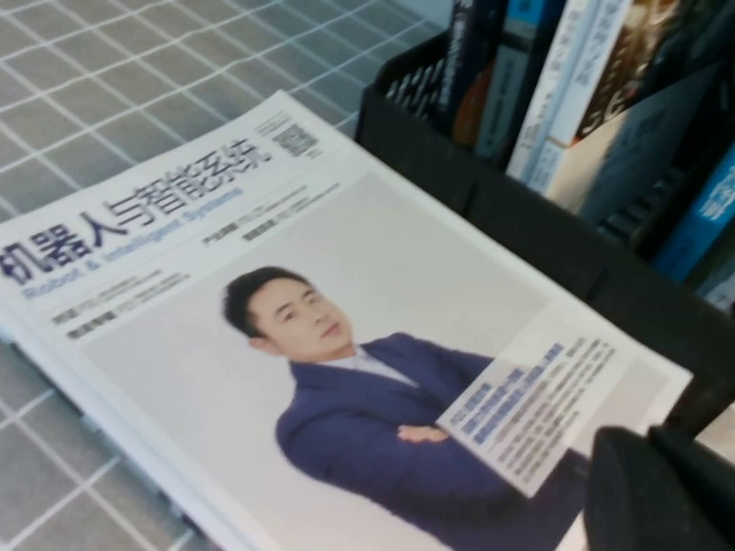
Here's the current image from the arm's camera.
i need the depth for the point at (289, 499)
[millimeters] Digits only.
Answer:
284
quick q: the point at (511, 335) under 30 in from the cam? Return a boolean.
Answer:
true
